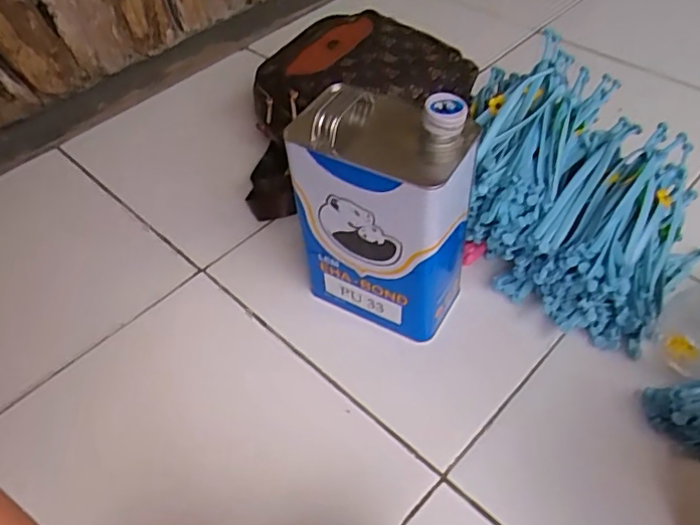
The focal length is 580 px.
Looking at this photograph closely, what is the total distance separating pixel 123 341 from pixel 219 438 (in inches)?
6.98

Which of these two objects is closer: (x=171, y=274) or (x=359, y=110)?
(x=359, y=110)

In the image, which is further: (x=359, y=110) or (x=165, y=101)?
(x=165, y=101)

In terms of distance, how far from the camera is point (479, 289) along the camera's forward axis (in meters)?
0.71

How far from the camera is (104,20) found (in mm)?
893

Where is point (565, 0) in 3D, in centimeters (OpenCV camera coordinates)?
(42.6, -51.8, 114.6)

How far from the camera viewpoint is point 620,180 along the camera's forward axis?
25.05 inches

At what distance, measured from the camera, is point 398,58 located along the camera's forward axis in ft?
2.52

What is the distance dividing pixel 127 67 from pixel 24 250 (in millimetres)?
344

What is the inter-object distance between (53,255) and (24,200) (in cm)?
11.1

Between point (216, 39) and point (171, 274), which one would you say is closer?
point (171, 274)

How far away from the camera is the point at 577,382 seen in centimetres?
62.4

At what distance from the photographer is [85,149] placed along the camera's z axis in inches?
35.74

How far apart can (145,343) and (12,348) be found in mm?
157

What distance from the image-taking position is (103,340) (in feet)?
2.29

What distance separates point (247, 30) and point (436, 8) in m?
0.39

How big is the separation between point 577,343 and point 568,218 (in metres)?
0.14

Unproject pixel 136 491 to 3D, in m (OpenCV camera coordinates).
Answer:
(-0.220, 0.236, 0.598)

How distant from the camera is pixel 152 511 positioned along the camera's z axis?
23.12 inches

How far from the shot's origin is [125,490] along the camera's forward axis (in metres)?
0.60

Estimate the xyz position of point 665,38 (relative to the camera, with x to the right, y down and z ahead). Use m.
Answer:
(0.667, -0.474, 1.228)

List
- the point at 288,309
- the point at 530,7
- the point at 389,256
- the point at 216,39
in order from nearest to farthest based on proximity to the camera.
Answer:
1. the point at 389,256
2. the point at 288,309
3. the point at 216,39
4. the point at 530,7

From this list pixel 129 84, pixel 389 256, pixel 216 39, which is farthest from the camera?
pixel 216 39
